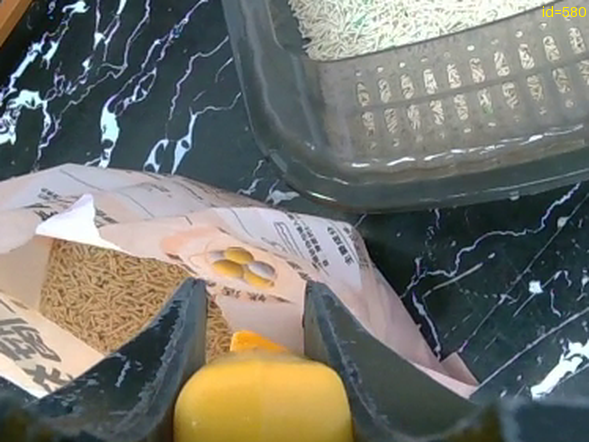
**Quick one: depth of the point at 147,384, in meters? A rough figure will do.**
Somewhere near 0.09 metres.

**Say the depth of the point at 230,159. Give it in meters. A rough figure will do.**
Around 0.39 metres.

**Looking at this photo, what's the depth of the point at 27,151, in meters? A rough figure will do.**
0.45 metres.

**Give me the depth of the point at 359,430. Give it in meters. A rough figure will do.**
About 0.07 metres.

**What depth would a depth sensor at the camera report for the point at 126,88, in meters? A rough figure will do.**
About 0.43 metres from the camera.

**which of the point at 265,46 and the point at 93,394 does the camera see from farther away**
The point at 265,46 is deeper.

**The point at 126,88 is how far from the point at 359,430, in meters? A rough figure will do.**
I'd say 0.39 metres.

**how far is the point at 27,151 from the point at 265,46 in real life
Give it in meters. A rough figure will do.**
Around 0.25 metres.

